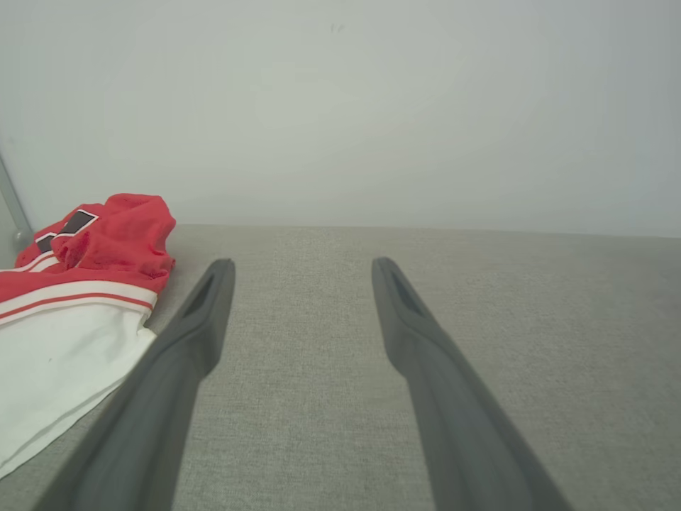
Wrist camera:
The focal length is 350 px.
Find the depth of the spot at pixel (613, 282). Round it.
approx. 37 centimeters

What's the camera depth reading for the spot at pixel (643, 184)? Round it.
approx. 66 centimeters

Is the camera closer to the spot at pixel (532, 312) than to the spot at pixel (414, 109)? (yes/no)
yes

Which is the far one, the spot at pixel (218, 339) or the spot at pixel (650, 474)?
the spot at pixel (650, 474)

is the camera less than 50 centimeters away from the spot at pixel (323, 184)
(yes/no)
no

